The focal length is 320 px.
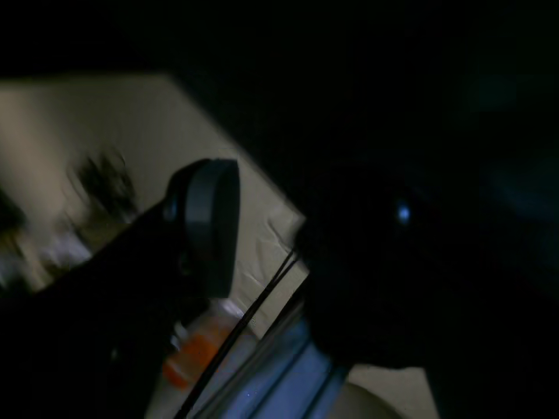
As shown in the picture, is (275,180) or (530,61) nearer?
(530,61)

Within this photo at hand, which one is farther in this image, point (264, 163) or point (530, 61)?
point (264, 163)

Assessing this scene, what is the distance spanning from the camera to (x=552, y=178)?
0.379ft

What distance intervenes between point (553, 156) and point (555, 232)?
0.032 m

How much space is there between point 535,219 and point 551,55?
6.1 cm

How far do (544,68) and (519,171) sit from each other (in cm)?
3.7

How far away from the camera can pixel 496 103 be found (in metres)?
0.116

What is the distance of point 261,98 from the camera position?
179mm

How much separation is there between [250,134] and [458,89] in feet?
0.373

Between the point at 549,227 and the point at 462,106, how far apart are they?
0.199ft

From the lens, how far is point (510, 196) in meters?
0.126

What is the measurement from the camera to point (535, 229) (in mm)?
126

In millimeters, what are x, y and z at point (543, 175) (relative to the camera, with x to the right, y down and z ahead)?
(101, -13, 117)

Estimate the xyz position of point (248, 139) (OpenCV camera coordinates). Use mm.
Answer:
(-19, -42, 196)

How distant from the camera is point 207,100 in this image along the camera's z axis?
0.202m

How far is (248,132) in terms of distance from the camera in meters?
0.194

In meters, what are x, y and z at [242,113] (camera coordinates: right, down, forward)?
(-0.022, -0.057, 0.190)

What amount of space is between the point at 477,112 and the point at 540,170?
32mm

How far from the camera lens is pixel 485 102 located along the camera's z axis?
0.388 feet

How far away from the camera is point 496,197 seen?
0.425 ft
